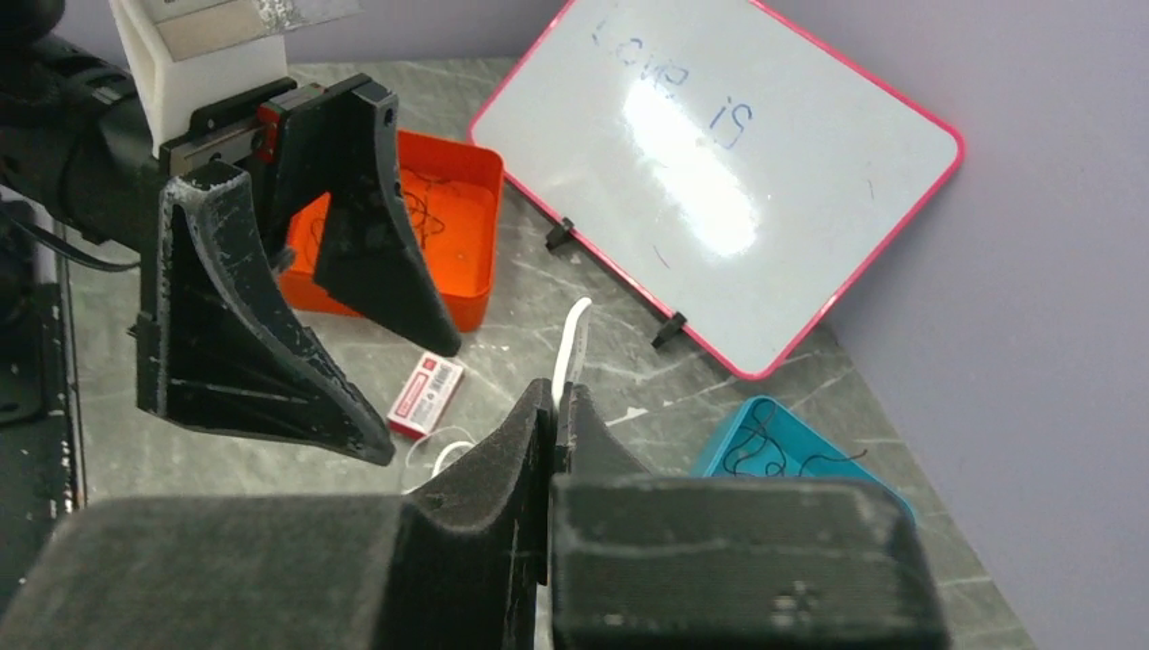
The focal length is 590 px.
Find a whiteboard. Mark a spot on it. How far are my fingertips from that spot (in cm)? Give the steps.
Where the fingertips would meet: at (562, 396), depth: about 14.9 cm
Whiteboard: at (736, 163), depth: about 58.0 cm
Ahead = object depth - fingertip depth = 58.0 - 14.9 = 43.1 cm
Right of the fingertips: about 15.5 cm
Down from the fingertips: about -17.6 cm
Distance = sqrt(ahead^2 + right^2 + down^2) = sqrt(43.1^2 + 15.5^2 + (-17.6)^2) = 49.1 cm
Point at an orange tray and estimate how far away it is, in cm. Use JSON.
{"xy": [449, 169], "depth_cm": 61.8}
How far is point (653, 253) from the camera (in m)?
0.59
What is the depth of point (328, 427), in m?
0.22
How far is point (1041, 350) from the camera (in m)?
0.51
